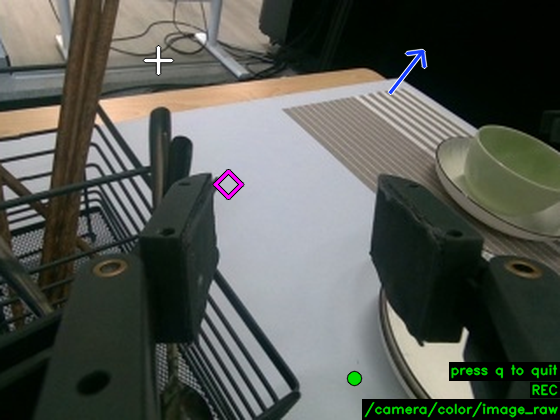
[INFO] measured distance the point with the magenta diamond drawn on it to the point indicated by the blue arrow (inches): 55.0
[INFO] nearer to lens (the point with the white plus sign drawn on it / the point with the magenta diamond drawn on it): point with the magenta diamond drawn on it
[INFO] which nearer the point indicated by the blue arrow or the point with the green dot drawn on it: point with the green dot drawn on it
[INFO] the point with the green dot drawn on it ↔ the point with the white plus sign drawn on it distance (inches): 77.5
